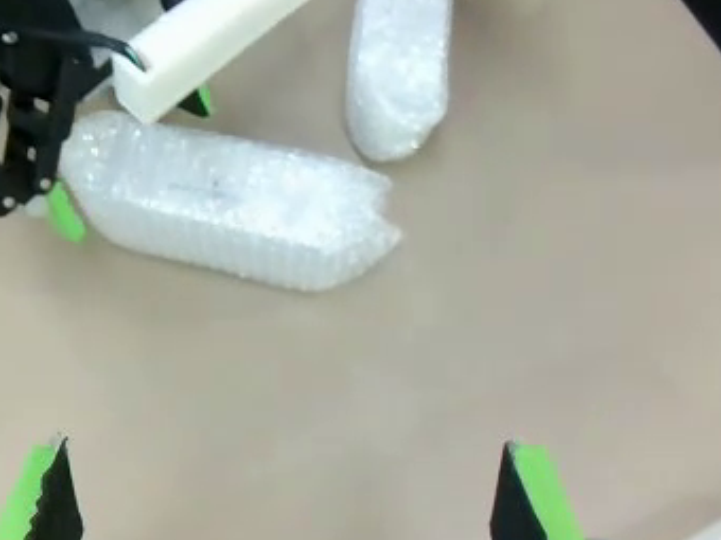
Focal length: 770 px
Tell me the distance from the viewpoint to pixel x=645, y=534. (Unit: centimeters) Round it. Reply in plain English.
The camera sees pixel x=645, y=534 at a depth of 42 cm.
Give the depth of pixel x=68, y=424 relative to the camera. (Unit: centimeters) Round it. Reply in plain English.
From where the picture was taken, pixel x=68, y=424 is about 41 cm away.
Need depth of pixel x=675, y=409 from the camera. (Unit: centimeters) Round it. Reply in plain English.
Pixel x=675, y=409 lies at roughly 44 cm from the camera.
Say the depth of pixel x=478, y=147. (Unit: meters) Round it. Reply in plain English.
Seen from the camera, pixel x=478, y=147 lies at a depth of 0.48 m.
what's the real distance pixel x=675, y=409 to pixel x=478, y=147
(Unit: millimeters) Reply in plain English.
The segment joining pixel x=675, y=409 and pixel x=478, y=147 has a length of 206 mm.
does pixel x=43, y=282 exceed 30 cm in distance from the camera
Yep
